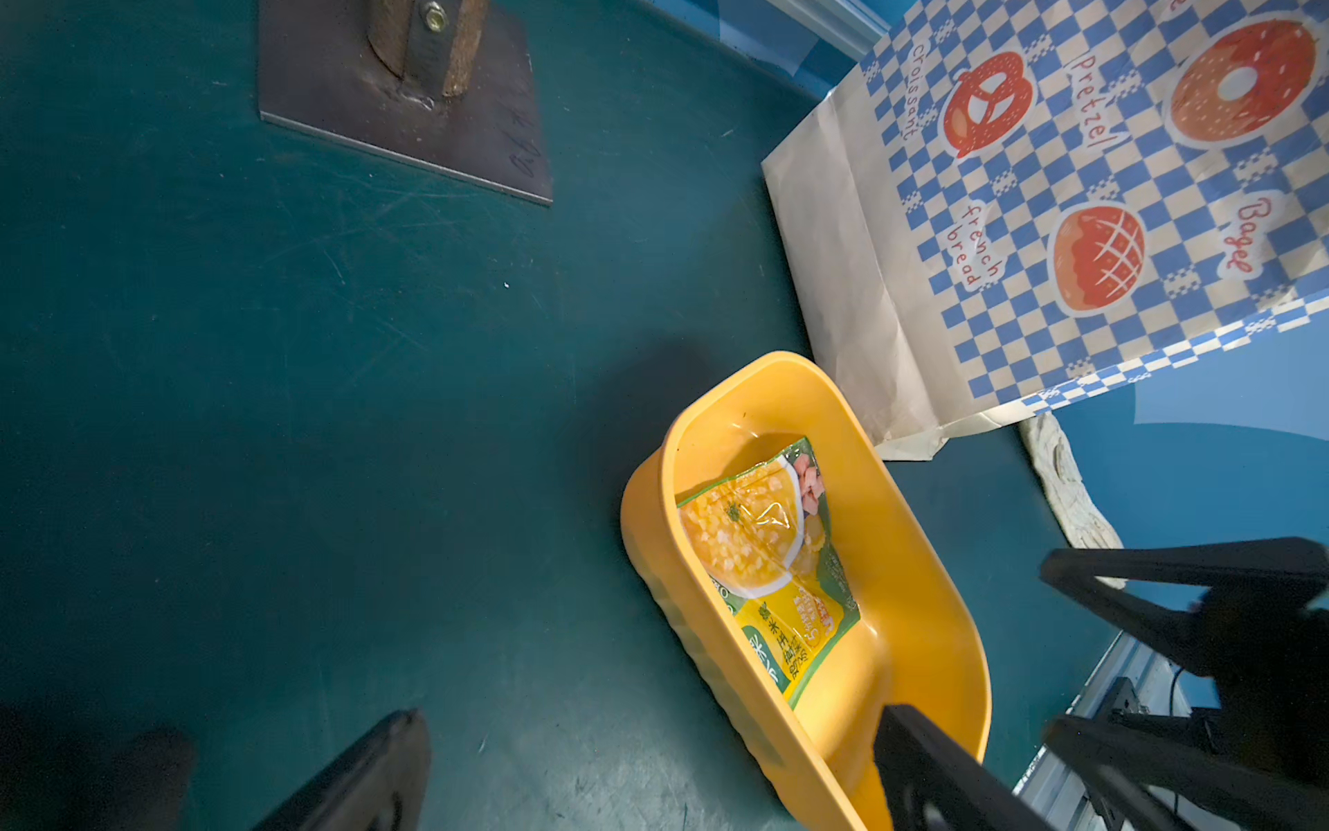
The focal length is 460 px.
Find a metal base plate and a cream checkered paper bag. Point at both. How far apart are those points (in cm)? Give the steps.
Metal base plate: pixel (325, 82), depth ≈ 22.7 cm
Cream checkered paper bag: pixel (1049, 192), depth ≈ 27.4 cm
Offset across the image ≈ 39.4 cm
Depth offset = 27.4 - 22.7 = 4.7 cm
Total distance = sqrt(offset across the image^2 + depth offset^2) = sqrt(39.4^2 + 4.7^2) = 39.7 cm
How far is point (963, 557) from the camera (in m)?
0.43
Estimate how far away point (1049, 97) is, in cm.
27.4
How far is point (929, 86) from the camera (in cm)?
32.5
